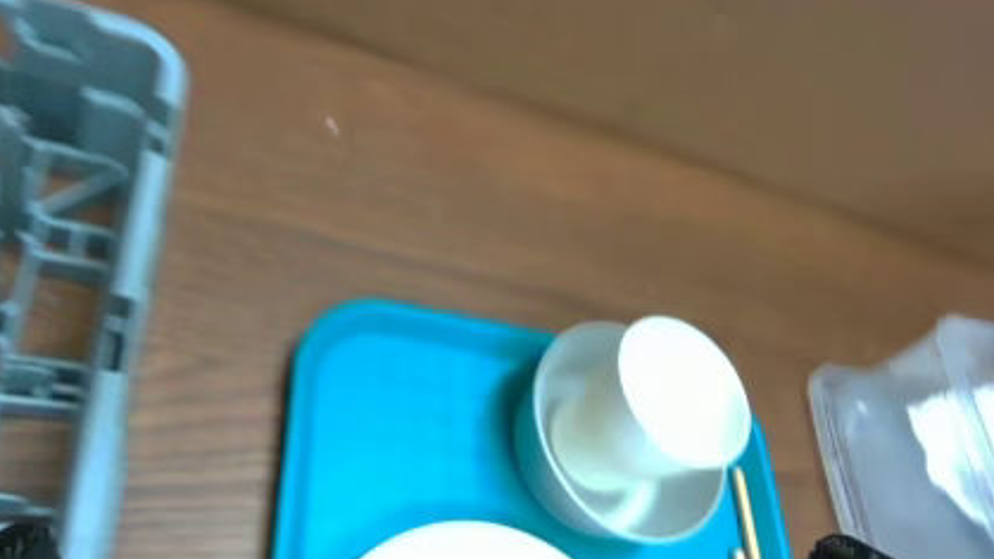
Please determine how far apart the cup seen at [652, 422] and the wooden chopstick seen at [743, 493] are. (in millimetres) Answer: About 156 mm.
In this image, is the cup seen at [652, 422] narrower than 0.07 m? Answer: no
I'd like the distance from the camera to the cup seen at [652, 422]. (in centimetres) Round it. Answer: That's 36 cm.
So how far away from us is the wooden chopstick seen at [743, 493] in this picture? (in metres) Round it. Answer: The camera is 0.47 m from the wooden chopstick seen at [743, 493].
